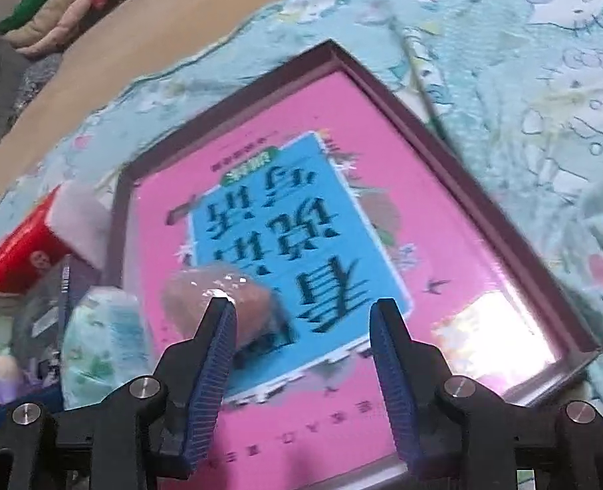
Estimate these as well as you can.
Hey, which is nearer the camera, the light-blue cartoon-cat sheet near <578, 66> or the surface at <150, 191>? The light-blue cartoon-cat sheet near <578, 66>.
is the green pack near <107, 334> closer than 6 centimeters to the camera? Nope.
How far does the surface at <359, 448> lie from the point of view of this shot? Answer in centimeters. 16.1 centimeters.
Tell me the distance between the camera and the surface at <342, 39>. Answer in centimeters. 37.2 centimeters.
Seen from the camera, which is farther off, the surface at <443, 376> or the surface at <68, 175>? The surface at <68, 175>.
